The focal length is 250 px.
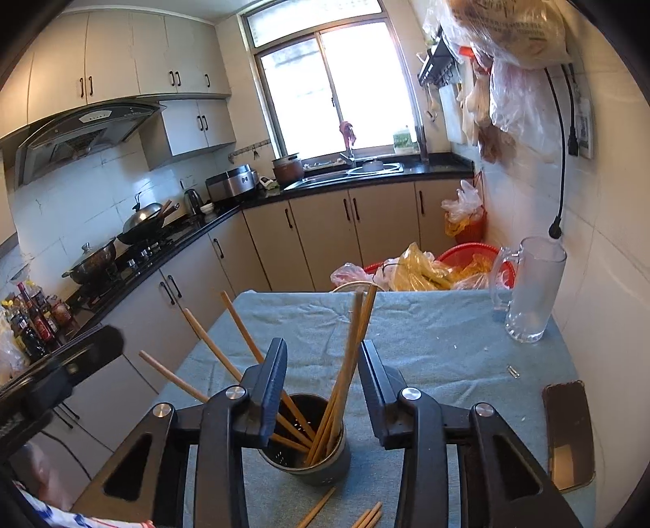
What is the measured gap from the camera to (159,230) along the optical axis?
1.185 meters

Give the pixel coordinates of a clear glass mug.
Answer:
(532, 289)

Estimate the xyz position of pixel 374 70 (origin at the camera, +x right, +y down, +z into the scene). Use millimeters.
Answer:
(391, -1525, 1295)

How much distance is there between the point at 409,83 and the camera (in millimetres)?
1227

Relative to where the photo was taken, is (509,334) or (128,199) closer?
(509,334)

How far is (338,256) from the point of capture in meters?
1.544

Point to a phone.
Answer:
[569, 431]

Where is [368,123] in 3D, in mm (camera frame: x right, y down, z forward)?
(351, -1159, 1558)

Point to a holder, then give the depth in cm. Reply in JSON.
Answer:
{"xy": [317, 472], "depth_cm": 17.1}

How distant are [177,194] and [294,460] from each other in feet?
6.363

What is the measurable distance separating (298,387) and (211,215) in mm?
1445

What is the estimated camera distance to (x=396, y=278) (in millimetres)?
775

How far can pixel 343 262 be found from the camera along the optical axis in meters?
1.555

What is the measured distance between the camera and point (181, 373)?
1.331 ft

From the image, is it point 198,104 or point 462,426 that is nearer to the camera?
point 462,426

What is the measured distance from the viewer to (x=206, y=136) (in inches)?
58.14

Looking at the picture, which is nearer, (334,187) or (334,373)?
(334,373)

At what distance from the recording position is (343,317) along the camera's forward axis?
46.0 centimetres

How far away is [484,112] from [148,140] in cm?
183.5

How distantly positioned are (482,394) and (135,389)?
3.841 feet
